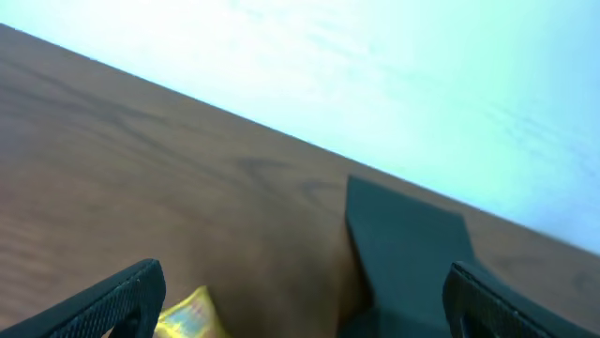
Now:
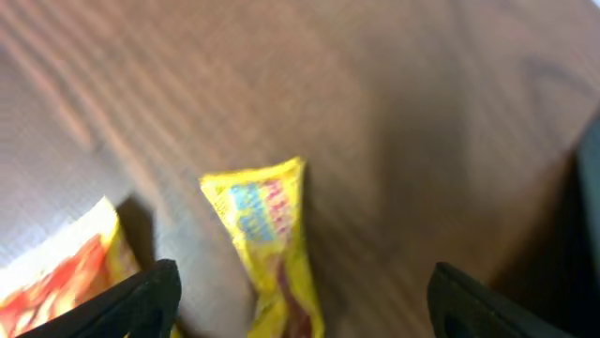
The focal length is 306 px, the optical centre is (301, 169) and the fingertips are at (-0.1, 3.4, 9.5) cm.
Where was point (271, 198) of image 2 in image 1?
[194, 309]
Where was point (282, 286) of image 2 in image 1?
out of view
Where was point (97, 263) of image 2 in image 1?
out of view
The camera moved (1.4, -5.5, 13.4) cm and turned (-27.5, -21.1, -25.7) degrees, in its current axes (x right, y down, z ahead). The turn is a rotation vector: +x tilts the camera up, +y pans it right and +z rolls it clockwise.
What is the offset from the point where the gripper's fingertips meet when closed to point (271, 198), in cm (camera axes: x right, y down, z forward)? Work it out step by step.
Same point in image 1: (194, 309)
Lens distortion: small
Without the rotation = (194, 309) rotated by (27.5, 21.1, 25.7) degrees = (300, 125)
Shift in y = 125 - 198 = -73 px
Pixels from centre = 125 - 169 = -44 px
Depth = (focal length · move down - pixels from centre · move ahead) / shift = (306 · (-5.5) - (-44) · 13.4) / (-73) = (-1683 - (-589.6)) / (-73) = -1093.4 / (-73) = 15.0 cm
Right of the camera = (x - centre x) · depth / focal length = (271 - 301) · 15.0 / 306 = -1.5 cm
Down from the camera = (y - centre y) · depth / focal length = (198 - 169) · 15.0 / 306 = 1.4 cm
Offset = (right, down, depth) - fingertips = (-1.5, 1.4, 15.0) - (-0.1, 3.4, 9.5) = (-1.4, -2.0, 5.5) cm
Between the fingers? no
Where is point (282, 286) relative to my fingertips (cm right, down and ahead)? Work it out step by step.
Same point in image 1: out of view, so can't triangulate
Estimated depth ≈ 14.0 cm
Right of the camera = (x - centre x) · depth / focal length = (282 - 301) · 14.0 / 306 = -0.9 cm
Down from the camera = (y - centre y) · depth / focal length = (286 - 169) · 14.0 / 306 = 5.4 cm
Offset = (right, down, depth) - fingertips = (-0.9, 5.4, 14.0) - (-0.1, 3.4, 9.5) = (-0.8, 2.0, 4.5) cm
Between the fingers? no
